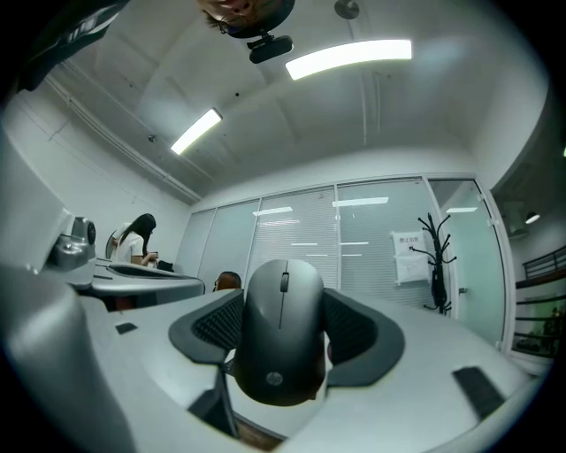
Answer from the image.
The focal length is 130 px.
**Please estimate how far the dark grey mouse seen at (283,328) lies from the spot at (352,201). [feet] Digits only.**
4.9

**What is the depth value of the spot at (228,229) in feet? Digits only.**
6.5

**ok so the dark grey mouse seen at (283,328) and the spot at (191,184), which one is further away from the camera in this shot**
spot at (191,184)

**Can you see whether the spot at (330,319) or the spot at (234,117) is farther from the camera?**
spot at (234,117)

